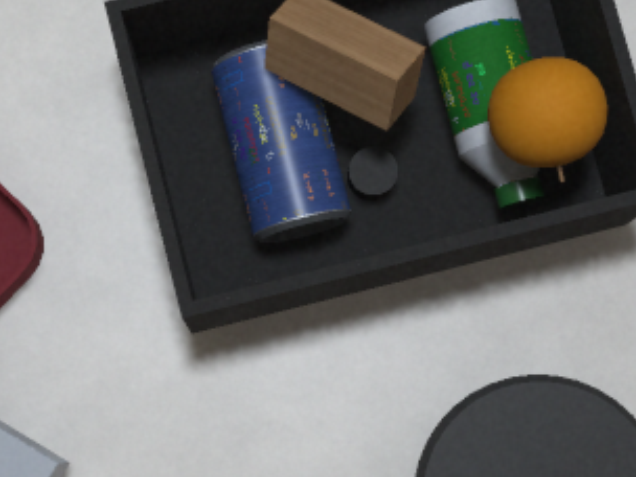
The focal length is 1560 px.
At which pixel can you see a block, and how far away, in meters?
(344, 57), 0.947 meters

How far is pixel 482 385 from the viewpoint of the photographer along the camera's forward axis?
1045 millimetres

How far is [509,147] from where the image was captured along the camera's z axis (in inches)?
37.65

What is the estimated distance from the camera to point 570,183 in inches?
41.82

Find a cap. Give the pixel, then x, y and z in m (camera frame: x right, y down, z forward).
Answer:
(371, 174), at (0.035, -0.042, 1.034)

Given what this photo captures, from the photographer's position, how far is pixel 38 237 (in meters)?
1.026

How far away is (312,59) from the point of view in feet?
3.159
